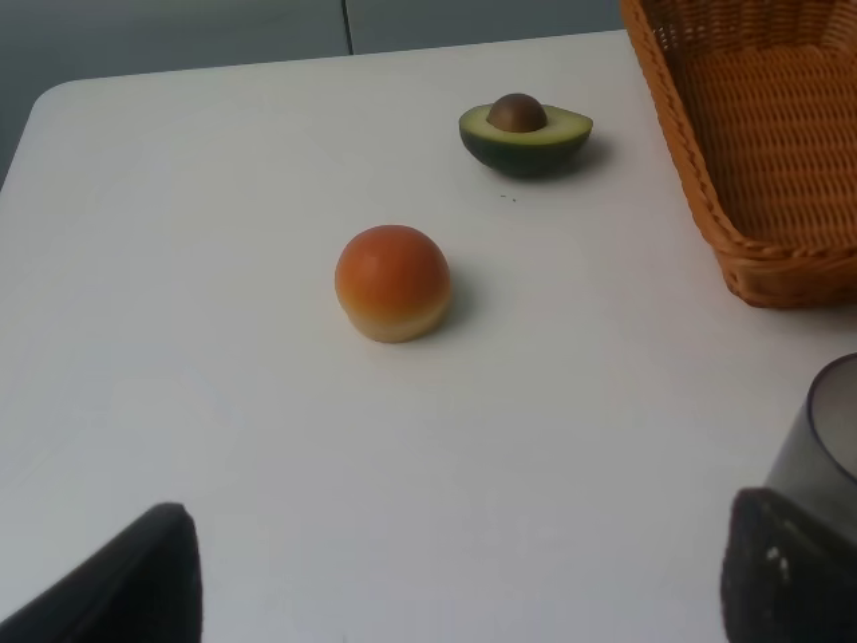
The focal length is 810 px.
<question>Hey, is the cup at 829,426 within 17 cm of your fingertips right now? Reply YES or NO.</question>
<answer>NO</answer>
